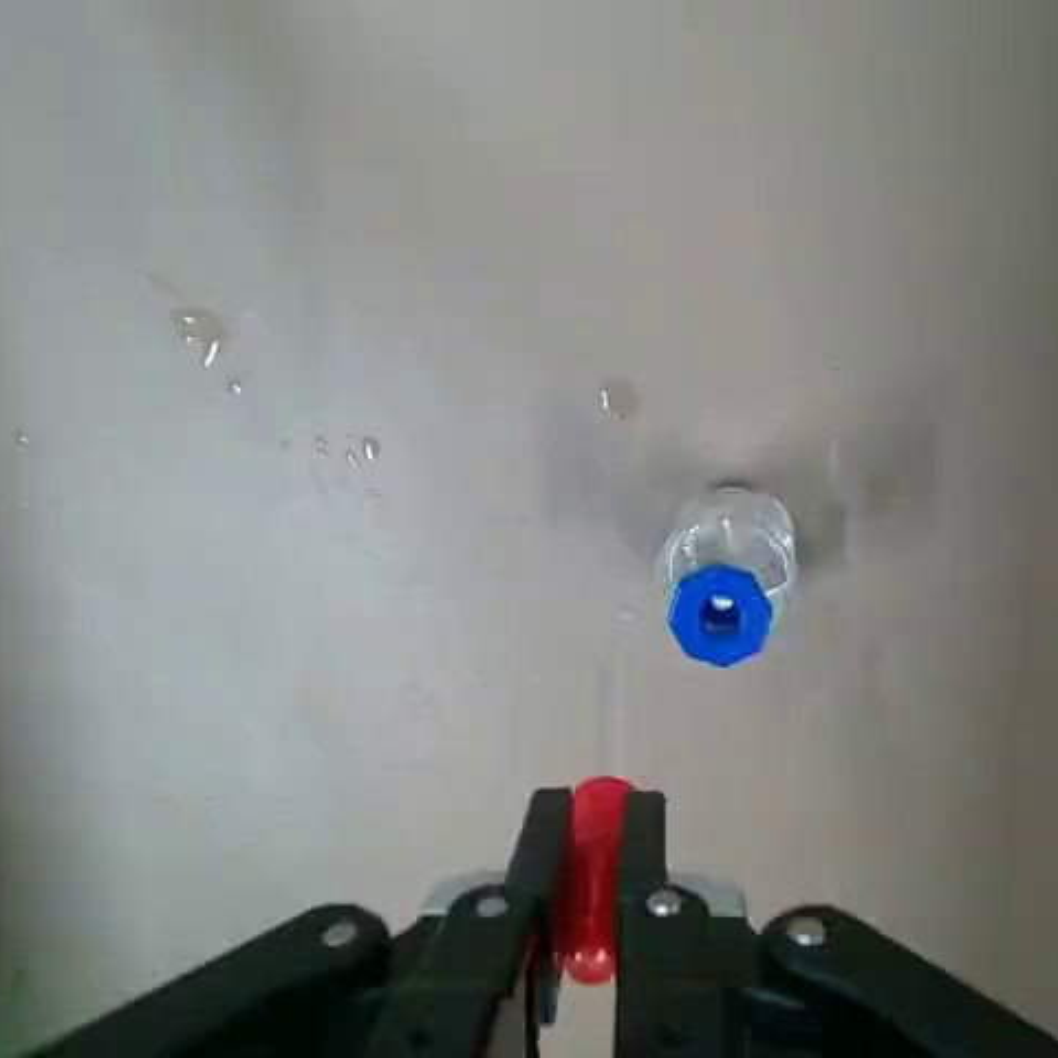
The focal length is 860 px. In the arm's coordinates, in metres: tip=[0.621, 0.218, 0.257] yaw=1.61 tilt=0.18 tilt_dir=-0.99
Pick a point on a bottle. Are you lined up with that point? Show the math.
Bottle: pixel (717, 583)
Going straight down, the gripper lands at: (690, 604)
Error right in the image ≈ 0.009 m
Error up in the image ≈ 0.008 m
Image right, in the arm's axes = (cos(yaw), sin(yaw)) = (cos(1.61), sin(1.61)) = (-0.039, 0.999)
Image up, in the arm's axes = (-sin(yaw), cos(yaw)) = (-0.999, -0.039)
Move = error right · image right + error up · image up = 0.009 · (-0.039, 0.999) + 0.008 · (-0.999, -0.039) = (-0.008, 0.009) m
Goal = tip + move = (0.621, 0.218) + (-0.008, 0.009) = (0.613, 0.227) m
Distance to move = √((-0.008)² + 0.009²) = 0.012 m
Lined up (within 0.02 m)? 0.012 < 0.02, so yes
